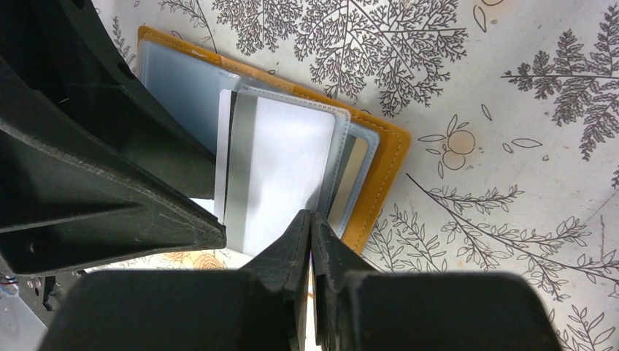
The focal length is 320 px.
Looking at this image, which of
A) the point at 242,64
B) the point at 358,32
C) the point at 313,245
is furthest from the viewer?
the point at 242,64

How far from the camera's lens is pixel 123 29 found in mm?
187

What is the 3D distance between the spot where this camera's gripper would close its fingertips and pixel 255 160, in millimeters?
38

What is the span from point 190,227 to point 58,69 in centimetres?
8.7

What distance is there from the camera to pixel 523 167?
0.386ft

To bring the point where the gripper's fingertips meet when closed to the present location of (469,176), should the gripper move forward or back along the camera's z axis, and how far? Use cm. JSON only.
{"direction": "back", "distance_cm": 2.3}

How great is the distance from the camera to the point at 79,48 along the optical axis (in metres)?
0.13

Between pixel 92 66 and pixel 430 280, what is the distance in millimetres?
156

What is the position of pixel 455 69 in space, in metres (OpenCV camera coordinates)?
(0.054, -0.041, 0.119)

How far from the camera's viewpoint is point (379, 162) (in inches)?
5.43

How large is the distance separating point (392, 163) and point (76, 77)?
0.460 ft

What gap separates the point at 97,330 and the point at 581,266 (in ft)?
0.50

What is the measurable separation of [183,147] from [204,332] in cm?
13.6

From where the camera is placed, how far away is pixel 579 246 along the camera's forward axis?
11.6cm

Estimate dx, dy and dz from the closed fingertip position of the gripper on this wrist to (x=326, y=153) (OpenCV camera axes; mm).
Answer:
(7, -30, -10)

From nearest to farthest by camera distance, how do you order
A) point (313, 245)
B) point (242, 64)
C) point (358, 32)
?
point (313, 245)
point (358, 32)
point (242, 64)

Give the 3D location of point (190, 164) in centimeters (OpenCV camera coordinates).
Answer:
(-6.0, -0.7, 15.6)

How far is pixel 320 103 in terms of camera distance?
0.453 feet

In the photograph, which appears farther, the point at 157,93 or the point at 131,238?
the point at 157,93

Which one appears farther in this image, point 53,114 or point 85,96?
point 85,96

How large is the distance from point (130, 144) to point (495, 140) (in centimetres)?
15.9

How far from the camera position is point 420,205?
0.453 ft

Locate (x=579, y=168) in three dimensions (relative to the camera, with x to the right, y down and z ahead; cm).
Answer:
(9.4, -0.4, 11.0)

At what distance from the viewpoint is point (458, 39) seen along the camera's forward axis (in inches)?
4.56

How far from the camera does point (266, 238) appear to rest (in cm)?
16.5

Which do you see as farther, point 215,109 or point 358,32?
point 215,109

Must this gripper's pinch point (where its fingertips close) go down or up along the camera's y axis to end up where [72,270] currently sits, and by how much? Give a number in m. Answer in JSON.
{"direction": "down", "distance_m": 0.019}
